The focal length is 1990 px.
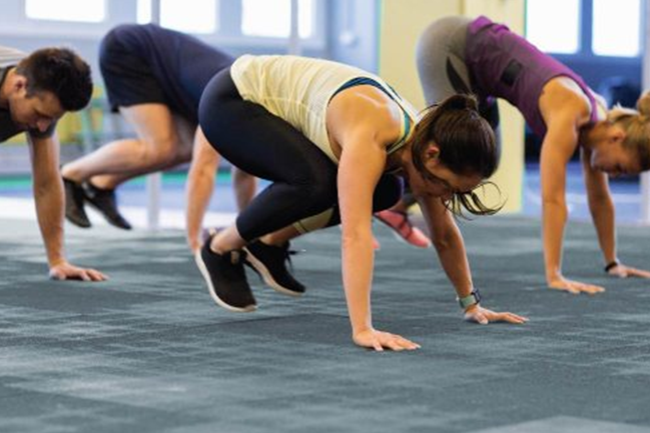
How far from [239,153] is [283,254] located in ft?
1.36

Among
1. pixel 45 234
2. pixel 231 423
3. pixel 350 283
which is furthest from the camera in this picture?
pixel 45 234

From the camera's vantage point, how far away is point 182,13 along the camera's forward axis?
15399 mm

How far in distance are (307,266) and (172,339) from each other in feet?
7.28

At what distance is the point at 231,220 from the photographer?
373 inches

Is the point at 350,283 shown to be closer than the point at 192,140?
Yes

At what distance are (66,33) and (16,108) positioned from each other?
10368 millimetres

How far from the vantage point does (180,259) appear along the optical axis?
665 cm

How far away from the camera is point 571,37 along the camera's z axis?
15.8 m

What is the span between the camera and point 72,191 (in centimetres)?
658

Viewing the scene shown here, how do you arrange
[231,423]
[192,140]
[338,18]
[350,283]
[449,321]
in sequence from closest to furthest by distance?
[231,423], [350,283], [449,321], [192,140], [338,18]

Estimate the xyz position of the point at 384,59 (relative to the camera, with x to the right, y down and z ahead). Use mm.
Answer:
(292, -777, 9837)

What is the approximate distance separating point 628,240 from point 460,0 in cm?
220

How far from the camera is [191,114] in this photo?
21.6 ft

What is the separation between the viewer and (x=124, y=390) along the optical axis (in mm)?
3386

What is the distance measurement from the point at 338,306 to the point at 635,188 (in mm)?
9181

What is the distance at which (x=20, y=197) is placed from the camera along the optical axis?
11523 mm

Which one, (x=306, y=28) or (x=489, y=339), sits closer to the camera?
(x=489, y=339)

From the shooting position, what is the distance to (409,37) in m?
9.85

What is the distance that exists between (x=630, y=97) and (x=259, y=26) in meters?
3.33

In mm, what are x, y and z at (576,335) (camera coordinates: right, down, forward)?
(557, 264, 4409)

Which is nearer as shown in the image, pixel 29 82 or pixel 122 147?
pixel 29 82

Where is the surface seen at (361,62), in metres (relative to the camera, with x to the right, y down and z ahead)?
(0.30, -1.29, 16.68)
